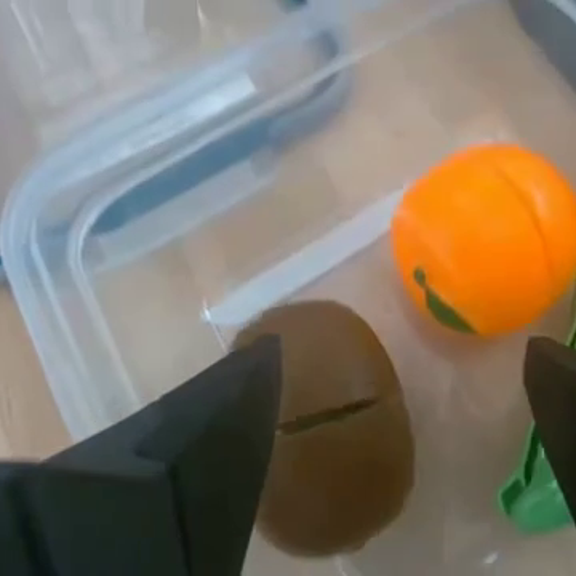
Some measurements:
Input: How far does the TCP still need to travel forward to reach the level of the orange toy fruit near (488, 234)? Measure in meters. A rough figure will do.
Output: That'd be 0.03 meters.
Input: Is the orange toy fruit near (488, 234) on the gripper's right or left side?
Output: Going by the photo, right.
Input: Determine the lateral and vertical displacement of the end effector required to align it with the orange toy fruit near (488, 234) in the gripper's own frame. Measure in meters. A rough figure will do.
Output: Move 0.02 meters to the right and 0.02 meters up.
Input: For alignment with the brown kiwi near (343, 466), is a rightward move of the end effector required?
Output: No.
